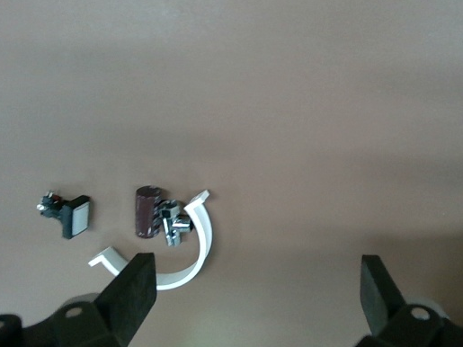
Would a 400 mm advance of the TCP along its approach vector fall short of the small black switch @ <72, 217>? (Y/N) N
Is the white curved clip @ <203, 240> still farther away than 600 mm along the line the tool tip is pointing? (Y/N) N
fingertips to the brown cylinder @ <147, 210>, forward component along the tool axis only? ~262 mm
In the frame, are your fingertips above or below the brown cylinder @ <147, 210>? below
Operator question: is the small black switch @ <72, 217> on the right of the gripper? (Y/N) N
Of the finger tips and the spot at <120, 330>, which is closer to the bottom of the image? the spot at <120, 330>
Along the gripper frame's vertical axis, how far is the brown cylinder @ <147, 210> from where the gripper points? 46 mm down
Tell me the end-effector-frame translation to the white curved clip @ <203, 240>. 85 mm left, 83 mm down, 261 mm forward
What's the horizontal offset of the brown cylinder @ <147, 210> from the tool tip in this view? 153 mm left
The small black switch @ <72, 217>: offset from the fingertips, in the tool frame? 255 mm left, 57 mm down, 273 mm forward
